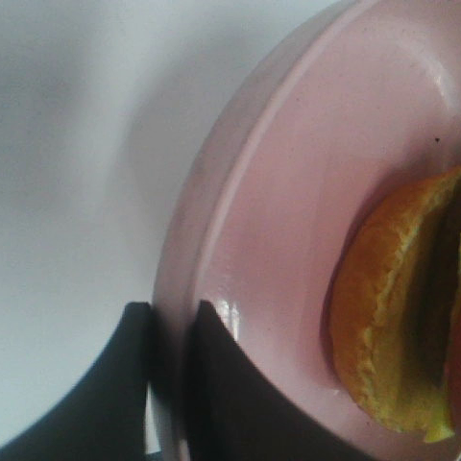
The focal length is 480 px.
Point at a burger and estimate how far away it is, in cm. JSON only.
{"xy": [396, 306], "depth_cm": 15.8}
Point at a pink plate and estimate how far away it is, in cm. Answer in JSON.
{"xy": [289, 193], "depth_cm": 15.1}
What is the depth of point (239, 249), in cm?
14.1
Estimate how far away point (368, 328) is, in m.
0.157
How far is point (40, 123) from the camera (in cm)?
17.7
